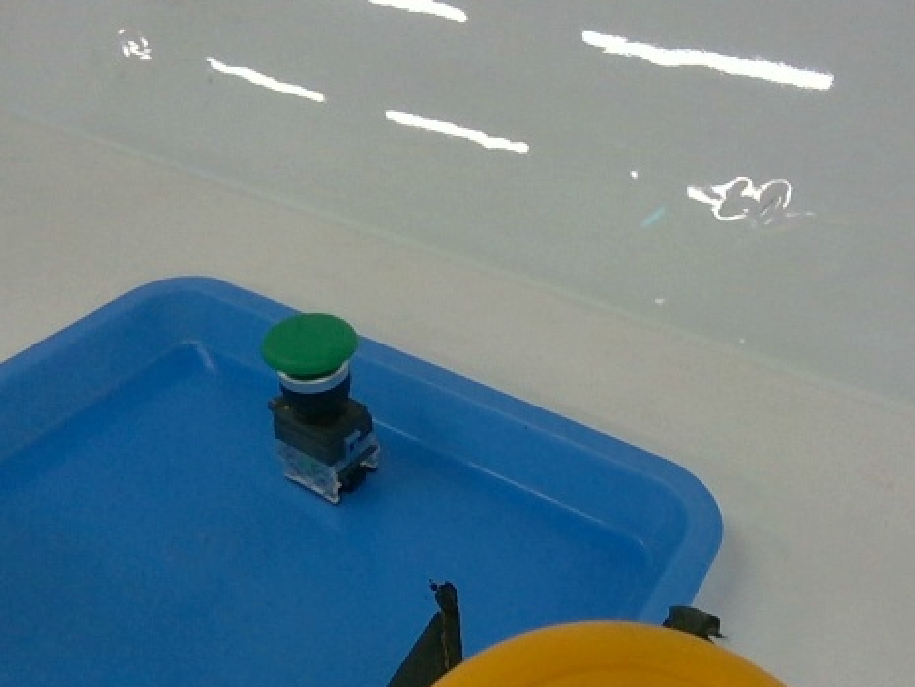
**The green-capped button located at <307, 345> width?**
1.5 inches

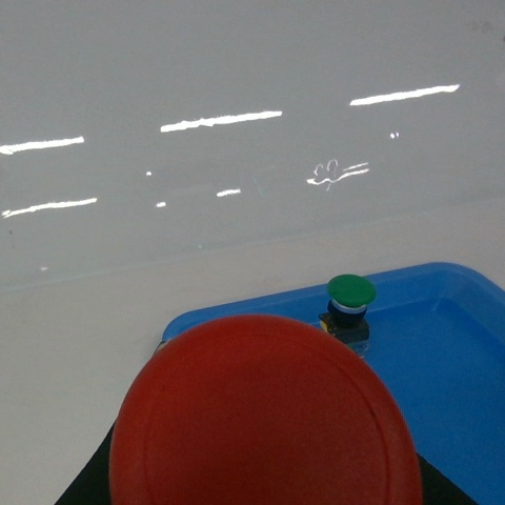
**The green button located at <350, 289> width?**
1.5 inches

